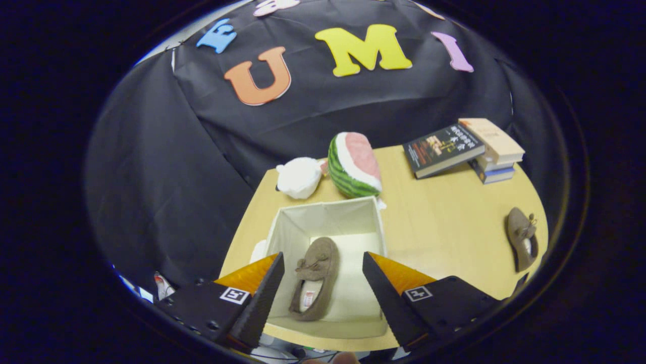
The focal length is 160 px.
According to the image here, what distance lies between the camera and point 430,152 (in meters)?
0.446

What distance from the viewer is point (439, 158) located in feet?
1.337

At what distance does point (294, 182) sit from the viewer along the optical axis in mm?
489

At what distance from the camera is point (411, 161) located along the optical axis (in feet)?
1.589

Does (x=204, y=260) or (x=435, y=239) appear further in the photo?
(x=204, y=260)

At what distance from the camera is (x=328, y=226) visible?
1.103 feet

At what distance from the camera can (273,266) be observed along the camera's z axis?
11.4 cm

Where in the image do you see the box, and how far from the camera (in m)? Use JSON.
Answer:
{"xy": [289, 225], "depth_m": 0.309}

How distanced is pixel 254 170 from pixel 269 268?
2.906 feet

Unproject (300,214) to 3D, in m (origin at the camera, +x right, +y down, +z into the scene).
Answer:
(-0.053, 0.066, 0.306)

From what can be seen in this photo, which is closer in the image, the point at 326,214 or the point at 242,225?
the point at 326,214

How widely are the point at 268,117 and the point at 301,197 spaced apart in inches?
18.97

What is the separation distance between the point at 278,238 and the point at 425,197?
394 mm

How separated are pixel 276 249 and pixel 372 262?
18.3 cm

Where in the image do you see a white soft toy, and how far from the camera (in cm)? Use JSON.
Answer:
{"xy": [299, 176], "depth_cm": 49.2}

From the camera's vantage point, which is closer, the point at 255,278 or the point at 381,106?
the point at 255,278

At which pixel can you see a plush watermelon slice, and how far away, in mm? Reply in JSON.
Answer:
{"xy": [353, 164], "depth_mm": 415}

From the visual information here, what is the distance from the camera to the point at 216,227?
75.2 cm

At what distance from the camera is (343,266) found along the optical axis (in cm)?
30.4

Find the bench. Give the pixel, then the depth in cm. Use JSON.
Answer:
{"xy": [443, 227], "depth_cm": 31.2}

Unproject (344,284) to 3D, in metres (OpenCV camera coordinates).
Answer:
(0.035, 0.232, 0.269)
